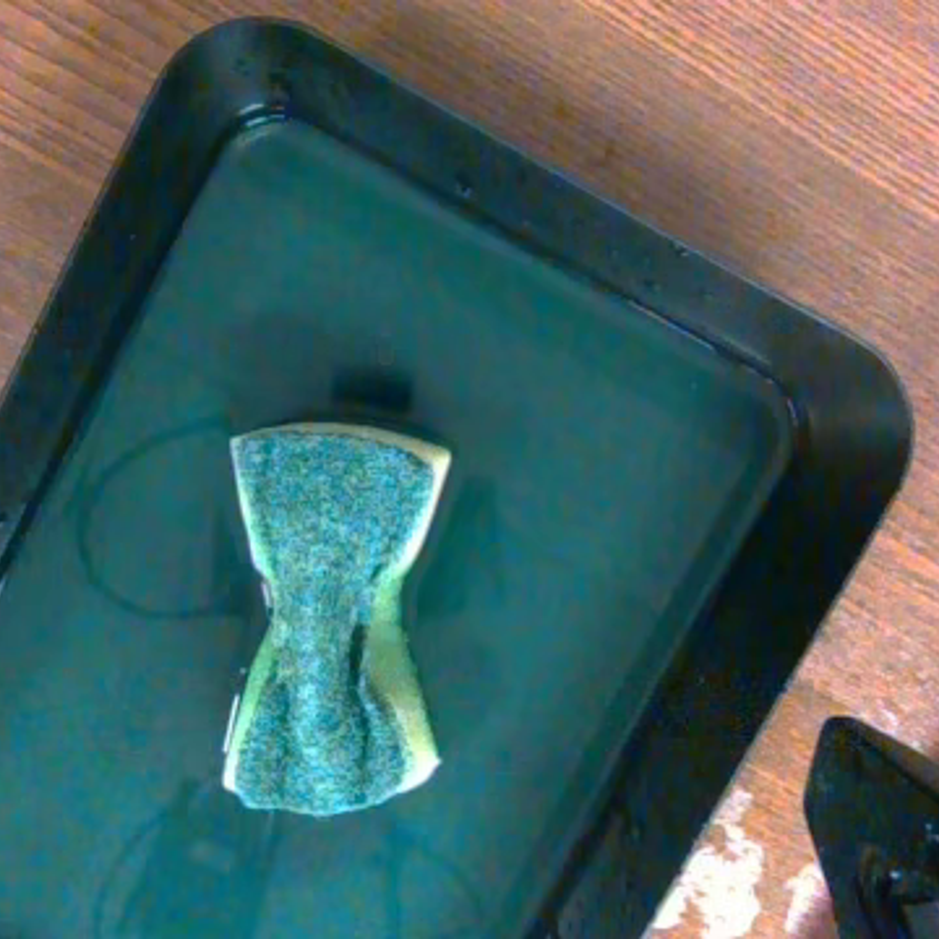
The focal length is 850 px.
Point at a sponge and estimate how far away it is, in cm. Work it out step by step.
Pixel: (340, 481)
Opposite edges: (330, 815), (342, 427)
Apparent size = sqrt((342 - 330)^2 + (815 - 427)^2) = 388 px
Real size: about 9.6 cm
Distance = focal length * real size / apparent size = 850 * 9.6 / 388 = 21.0 cm
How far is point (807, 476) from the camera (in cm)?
22.3
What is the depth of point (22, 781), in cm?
23.0
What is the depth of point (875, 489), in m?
0.198
